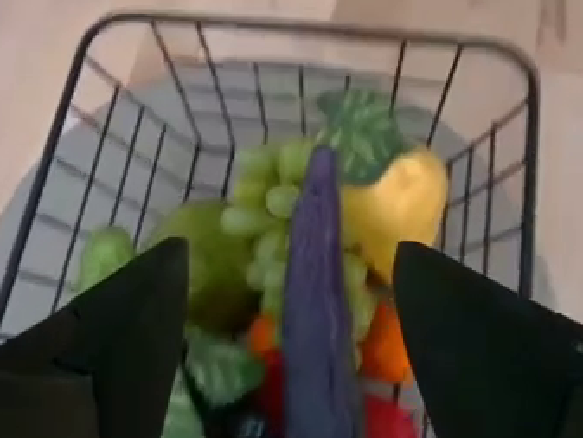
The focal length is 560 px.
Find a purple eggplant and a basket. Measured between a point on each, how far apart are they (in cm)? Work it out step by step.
Purple eggplant: at (324, 433), depth ≈ 24.6 cm
Basket: at (146, 134), depth ≈ 43.4 cm
Difference across the image ≈ 18.2 cm
Depth difference = 43.4 − 24.6 = 18.8 cm
Distance = √(difference across the image² + depth difference²) = √(18.2² + 18.8²) = 26.2 cm
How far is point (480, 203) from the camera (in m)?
0.380
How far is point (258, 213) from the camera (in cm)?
30.1
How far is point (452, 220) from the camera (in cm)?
37.7
